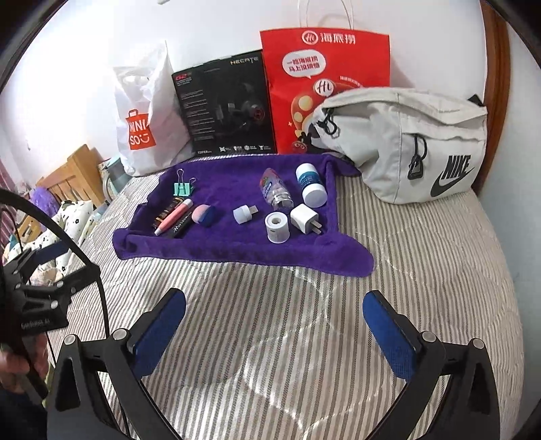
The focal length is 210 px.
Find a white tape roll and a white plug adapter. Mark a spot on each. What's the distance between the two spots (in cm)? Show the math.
White tape roll: pixel (277, 226), depth ≈ 25.9 cm
White plug adapter: pixel (305, 218), depth ≈ 26.5 cm
Gap across the image ≈ 3.7 cm
Depth gap = 26.5 - 25.9 = 0.6 cm
Straight-line distance = sqrt(gap across the image^2 + depth gap^2) = sqrt(3.7^2 + 0.6^2) = 3.7 cm
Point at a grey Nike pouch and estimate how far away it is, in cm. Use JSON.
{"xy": [413, 135], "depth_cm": 21.6}
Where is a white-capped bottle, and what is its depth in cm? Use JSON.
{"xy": [311, 184], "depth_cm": 29.4}
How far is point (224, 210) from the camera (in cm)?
33.7
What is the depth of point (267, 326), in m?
0.21
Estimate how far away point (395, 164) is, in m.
0.25
